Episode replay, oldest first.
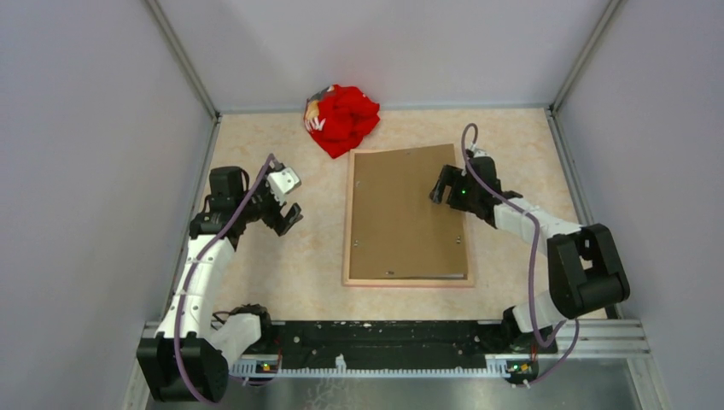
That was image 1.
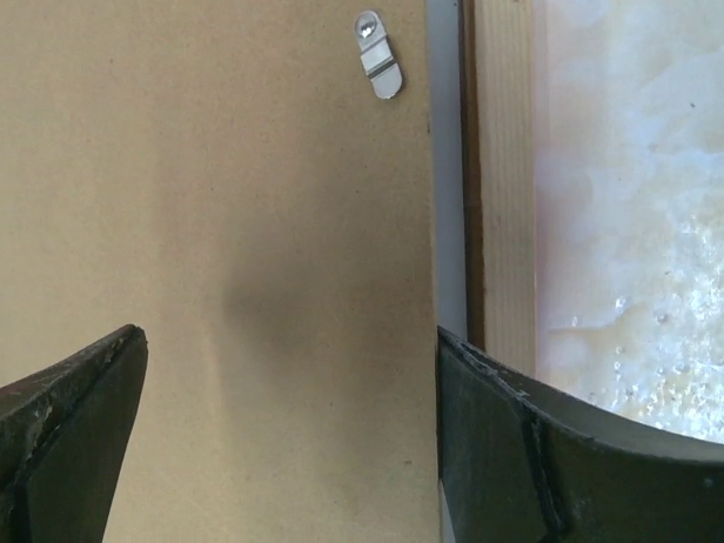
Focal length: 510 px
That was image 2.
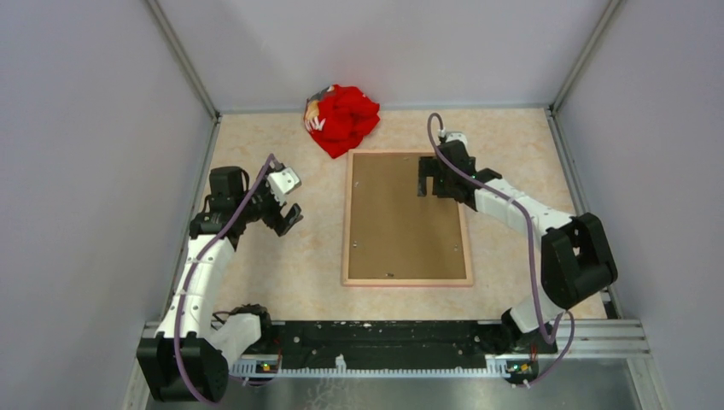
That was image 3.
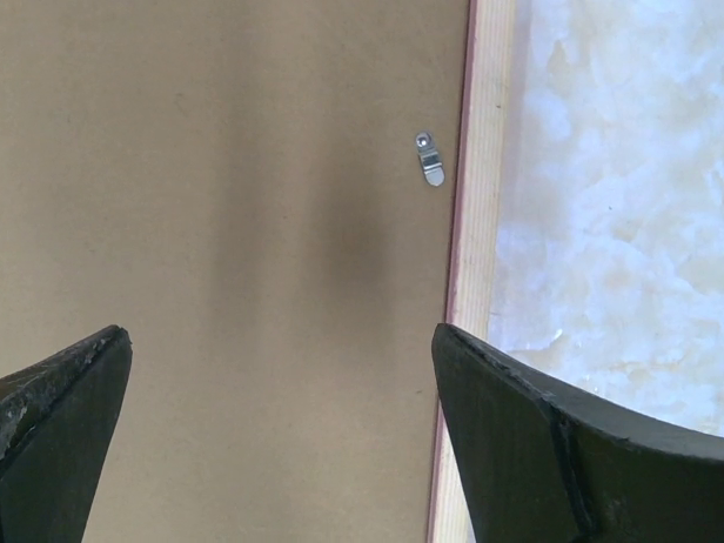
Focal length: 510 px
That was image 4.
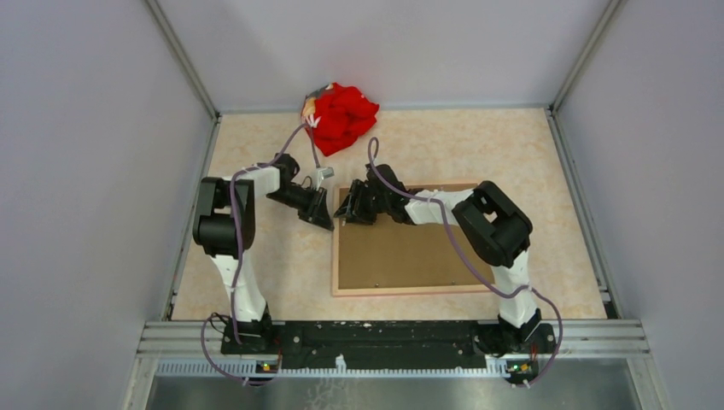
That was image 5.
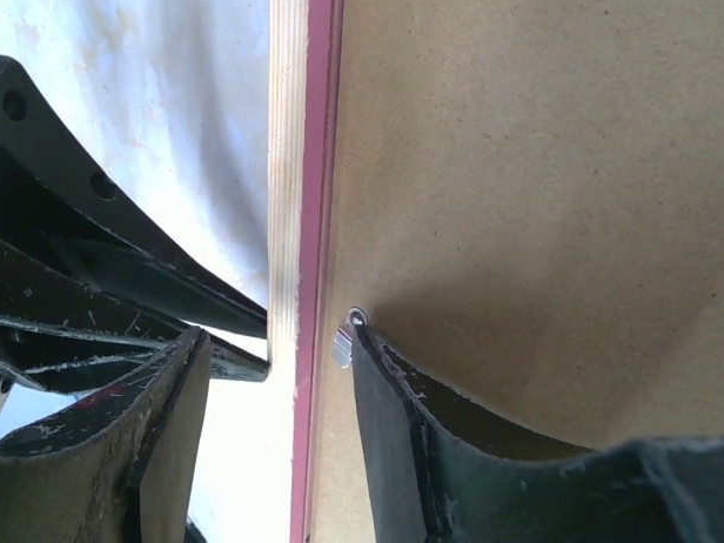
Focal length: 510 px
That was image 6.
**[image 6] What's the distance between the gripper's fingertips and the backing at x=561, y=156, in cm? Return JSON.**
{"estimate_cm": 8.8}

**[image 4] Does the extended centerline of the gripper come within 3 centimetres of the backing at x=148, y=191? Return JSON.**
{"estimate": false}

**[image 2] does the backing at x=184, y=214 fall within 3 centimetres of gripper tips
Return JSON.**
{"estimate": false}

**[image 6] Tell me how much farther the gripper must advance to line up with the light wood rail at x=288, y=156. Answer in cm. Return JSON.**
{"estimate_cm": 3.0}

